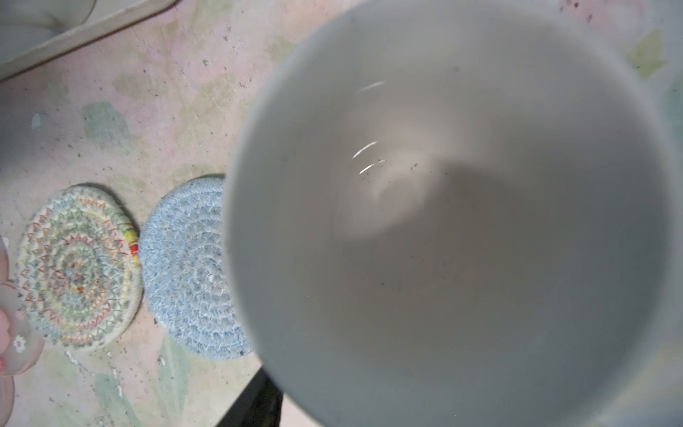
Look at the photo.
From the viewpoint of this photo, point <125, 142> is 16.8 cm away.
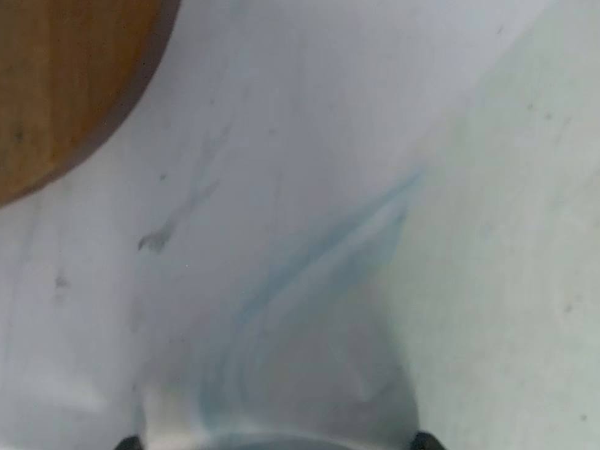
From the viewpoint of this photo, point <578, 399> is 9.9 cm away.
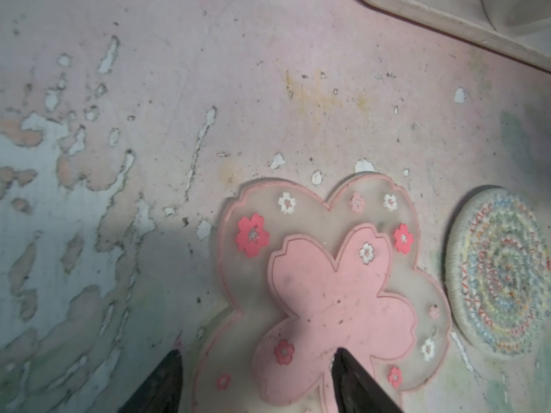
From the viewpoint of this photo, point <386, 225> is 13.9 cm away.
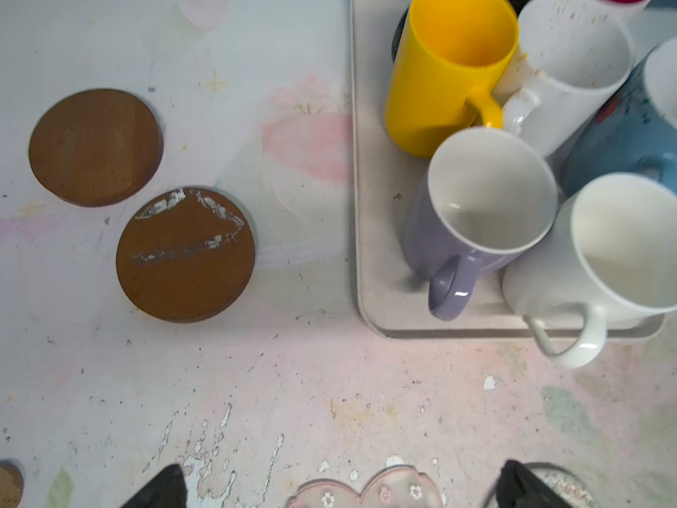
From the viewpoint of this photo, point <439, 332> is 27.0 cm away.
